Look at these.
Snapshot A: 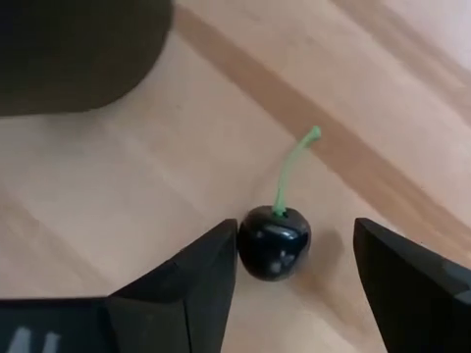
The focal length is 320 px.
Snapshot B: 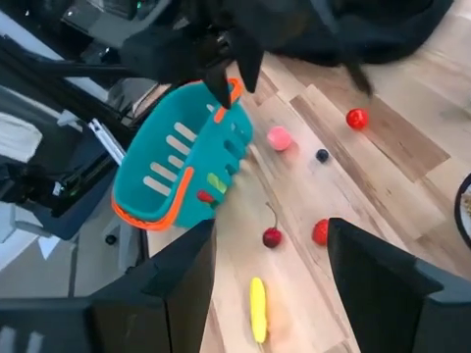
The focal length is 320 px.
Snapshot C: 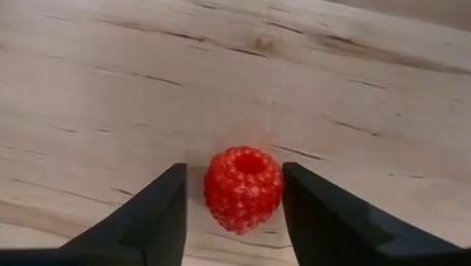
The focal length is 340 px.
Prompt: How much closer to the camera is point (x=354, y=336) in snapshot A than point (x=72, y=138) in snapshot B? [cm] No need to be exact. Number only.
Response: 172

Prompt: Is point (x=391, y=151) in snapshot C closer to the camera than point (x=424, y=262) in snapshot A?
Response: no

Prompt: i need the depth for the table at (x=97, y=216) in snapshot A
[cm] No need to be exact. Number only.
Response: 13

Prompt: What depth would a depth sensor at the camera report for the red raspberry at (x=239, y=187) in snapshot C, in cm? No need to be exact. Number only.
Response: 10

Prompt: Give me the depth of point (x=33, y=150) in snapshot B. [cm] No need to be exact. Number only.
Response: 169

